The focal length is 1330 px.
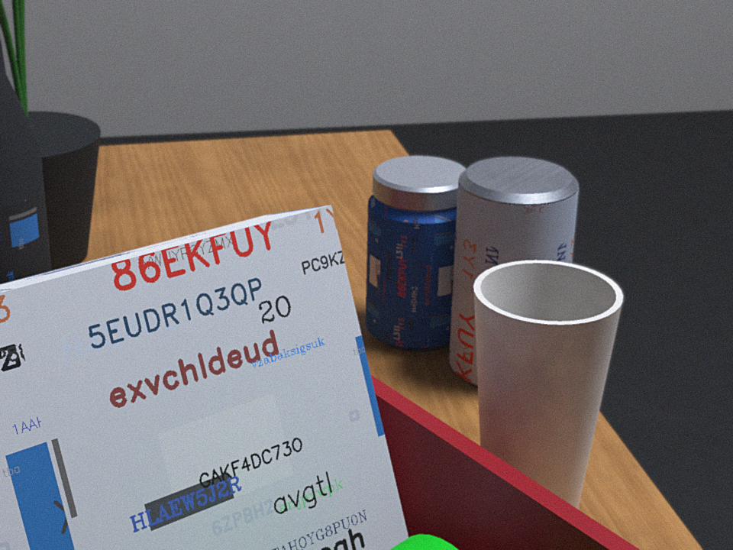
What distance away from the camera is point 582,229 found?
2.828m

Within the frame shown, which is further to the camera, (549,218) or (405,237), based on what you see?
(405,237)

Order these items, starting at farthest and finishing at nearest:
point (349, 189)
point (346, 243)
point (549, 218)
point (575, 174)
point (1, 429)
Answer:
point (575, 174)
point (349, 189)
point (346, 243)
point (549, 218)
point (1, 429)

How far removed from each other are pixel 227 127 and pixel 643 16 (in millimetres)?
1115

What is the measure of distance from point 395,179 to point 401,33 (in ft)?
8.660

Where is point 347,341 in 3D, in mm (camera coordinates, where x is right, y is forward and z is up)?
(-8, 556, -28)

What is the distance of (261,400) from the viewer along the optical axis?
0.531 meters

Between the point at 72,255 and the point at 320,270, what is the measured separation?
15.26 inches

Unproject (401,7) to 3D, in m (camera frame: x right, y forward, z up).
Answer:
(0.087, 3.316, 0.668)

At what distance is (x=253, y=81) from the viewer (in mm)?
3323

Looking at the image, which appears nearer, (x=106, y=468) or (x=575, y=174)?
(x=106, y=468)

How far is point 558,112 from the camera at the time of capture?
351.7 centimetres

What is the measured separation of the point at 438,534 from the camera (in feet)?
1.937

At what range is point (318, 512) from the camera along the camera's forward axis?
1.785 ft

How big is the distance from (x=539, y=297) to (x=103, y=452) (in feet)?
0.804

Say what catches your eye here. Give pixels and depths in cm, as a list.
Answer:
- cup (544, 367): 59.3 cm

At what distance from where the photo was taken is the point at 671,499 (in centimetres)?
192.0

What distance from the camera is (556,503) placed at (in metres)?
0.528
